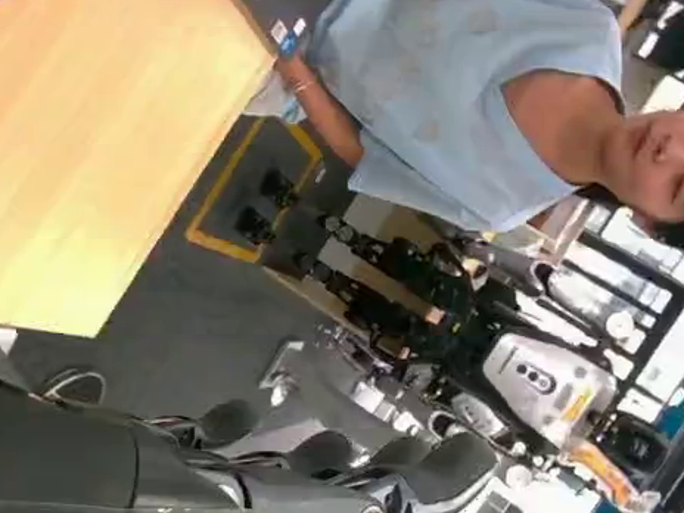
**Next: the point at (264, 258) or the point at (606, 47), which is closer to the camera?
1: the point at (264, 258)
2: the point at (606, 47)**
2

**How far are the point at (519, 143) and the point at (190, 215) from each other?
1: 144.0 centimeters
2: 234.5 centimeters**
1

**Depth to the point at (330, 369), please.
1: 364.8 centimeters
2: 189.1 centimeters
3: 703.7 centimeters**
1

